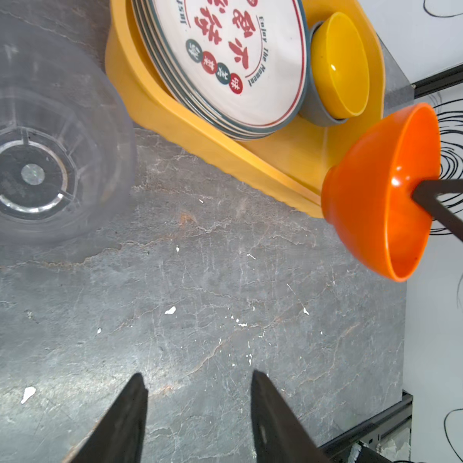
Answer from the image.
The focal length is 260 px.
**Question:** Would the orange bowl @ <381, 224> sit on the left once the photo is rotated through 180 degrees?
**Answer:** Yes

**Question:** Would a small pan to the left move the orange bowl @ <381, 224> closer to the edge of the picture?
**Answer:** Yes

